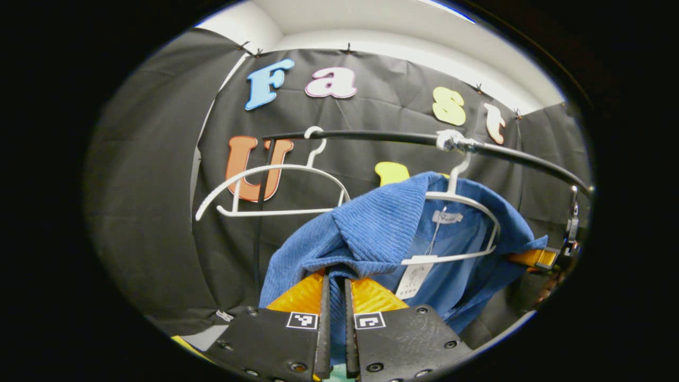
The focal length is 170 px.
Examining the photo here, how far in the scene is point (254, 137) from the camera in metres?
0.600

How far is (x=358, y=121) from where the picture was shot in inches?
22.58

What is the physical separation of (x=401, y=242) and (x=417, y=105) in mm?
707

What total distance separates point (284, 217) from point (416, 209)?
0.544 meters

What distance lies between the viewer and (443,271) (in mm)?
157

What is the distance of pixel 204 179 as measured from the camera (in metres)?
0.613

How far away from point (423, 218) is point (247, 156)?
26.24 inches

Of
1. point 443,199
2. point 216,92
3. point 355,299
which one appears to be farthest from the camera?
point 216,92

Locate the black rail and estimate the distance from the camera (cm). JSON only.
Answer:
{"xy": [371, 137], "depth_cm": 22.5}

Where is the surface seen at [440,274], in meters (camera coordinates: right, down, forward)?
(0.125, 0.114, 0.157)

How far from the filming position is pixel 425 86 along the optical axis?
1.821 ft

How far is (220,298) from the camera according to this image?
0.638m

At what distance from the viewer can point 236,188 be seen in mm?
202

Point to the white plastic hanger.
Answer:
(472, 203)

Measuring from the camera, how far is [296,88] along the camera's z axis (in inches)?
22.64

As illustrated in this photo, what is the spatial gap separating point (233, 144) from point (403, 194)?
727mm

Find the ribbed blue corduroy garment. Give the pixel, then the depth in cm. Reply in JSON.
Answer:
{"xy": [371, 233], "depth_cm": 11.2}

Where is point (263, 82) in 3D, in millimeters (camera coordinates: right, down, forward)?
(-346, -582, 567)

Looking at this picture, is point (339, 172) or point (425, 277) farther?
point (339, 172)

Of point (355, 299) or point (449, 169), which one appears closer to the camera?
point (355, 299)
